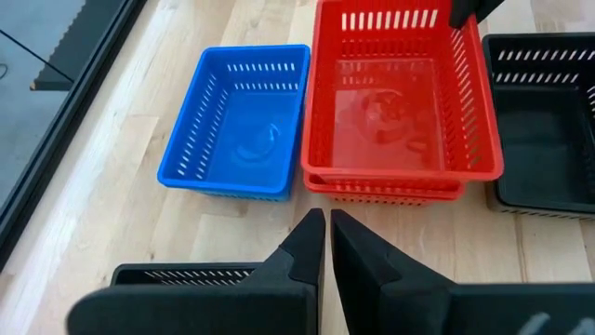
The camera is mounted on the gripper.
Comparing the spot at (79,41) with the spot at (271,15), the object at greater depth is the spot at (79,41).
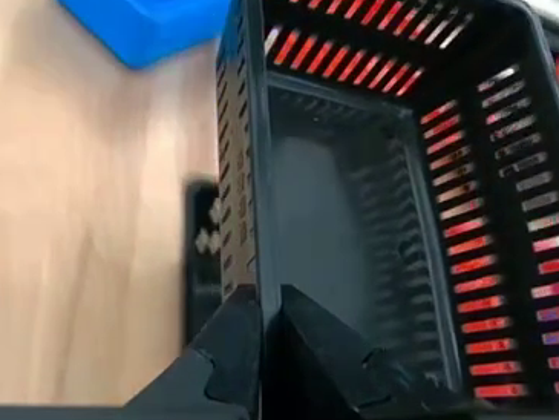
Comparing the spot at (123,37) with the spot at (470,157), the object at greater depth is the spot at (123,37).
